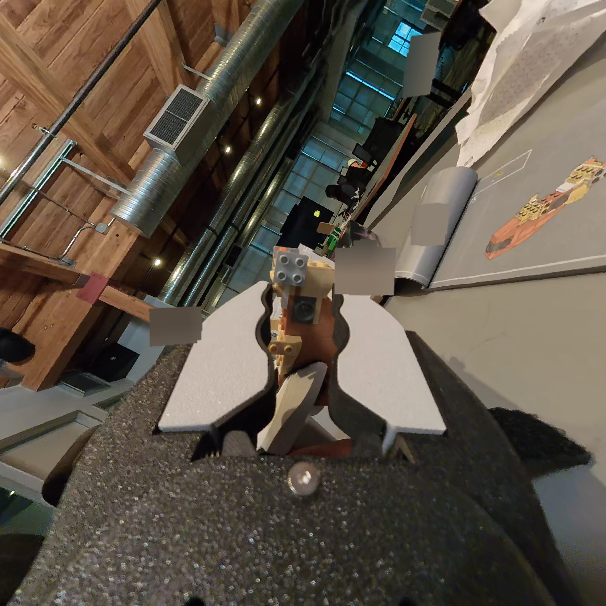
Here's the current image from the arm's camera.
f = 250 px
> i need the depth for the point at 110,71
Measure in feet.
8.0 ft
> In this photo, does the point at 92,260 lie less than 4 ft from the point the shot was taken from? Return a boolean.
False
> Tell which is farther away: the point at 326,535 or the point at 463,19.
The point at 463,19
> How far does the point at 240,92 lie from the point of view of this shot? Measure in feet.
10.1 ft
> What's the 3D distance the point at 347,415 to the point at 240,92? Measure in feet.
13.3 ft
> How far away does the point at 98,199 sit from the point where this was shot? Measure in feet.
9.8 ft
